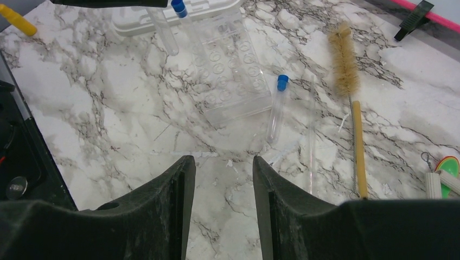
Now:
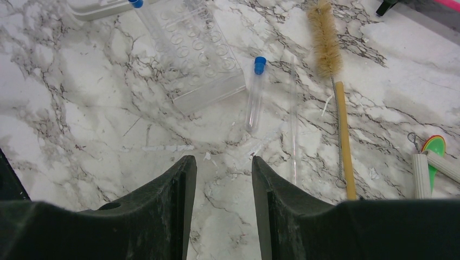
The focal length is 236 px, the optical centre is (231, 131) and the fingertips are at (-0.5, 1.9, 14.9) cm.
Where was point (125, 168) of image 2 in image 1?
[153, 170]
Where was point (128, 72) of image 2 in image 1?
[161, 83]
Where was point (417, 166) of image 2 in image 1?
[430, 184]
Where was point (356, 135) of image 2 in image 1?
[371, 152]
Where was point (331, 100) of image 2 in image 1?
[348, 118]
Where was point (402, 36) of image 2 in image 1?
[419, 60]
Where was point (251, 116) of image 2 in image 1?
[272, 129]
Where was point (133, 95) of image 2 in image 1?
[164, 104]
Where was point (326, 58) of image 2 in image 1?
[345, 78]
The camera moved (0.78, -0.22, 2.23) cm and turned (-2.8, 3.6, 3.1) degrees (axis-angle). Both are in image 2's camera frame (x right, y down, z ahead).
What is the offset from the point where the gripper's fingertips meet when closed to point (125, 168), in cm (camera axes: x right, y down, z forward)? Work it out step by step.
In image 1: (153, 170)
Lens distortion: small, but the parallax is too slight for a reliable depth
Estimated depth ≈ 25.5 cm
Right of the camera ≈ -11.6 cm
Down from the camera ≈ 4.1 cm
Offset = (right, down, depth) − fingertips = (-11.6, 4.1, 25.5) − (-0.5, 1.9, 14.9) = (-11.1, 2.2, 10.6) cm
Would closing now pinch that exact spot? no
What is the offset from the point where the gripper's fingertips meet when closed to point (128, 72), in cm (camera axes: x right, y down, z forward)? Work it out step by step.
In image 1: (161, 83)
Lens distortion: small
Corrected for the turn = (161, 83) rotated by (2.8, -3.6, -3.1) degrees = (141, 74)
Parallax in x = 141 − 128 = 13 px
Pixels from centre = 141 − 231 = -90 px
Depth = (focal length × move right − pixels from centre × move ahead) ÷ parallax = (236 × 0.78 − (-90) × 2.23) ÷ 13 = (184.08 − (-200.7)) ÷ 13 = 384.78 ÷ 13 = 29.6 cm
Right of the camera = (x − centre x) × depth ÷ focal length = (128 − 231) × 29.6 ÷ 236 = -12.9 cm
Down from the camera = (y − centre y) × depth ÷ focal length = (72 − 131) × 29.6 ÷ 236 = -7.4 cm
Offset = (right, down, depth) − fingertips = (-12.9, -7.4, 29.6) − (-0.5, 1.9, 14.9) = (-12.4, -9.3, 14.7) cm
Would closing now pinch that exact spot? no
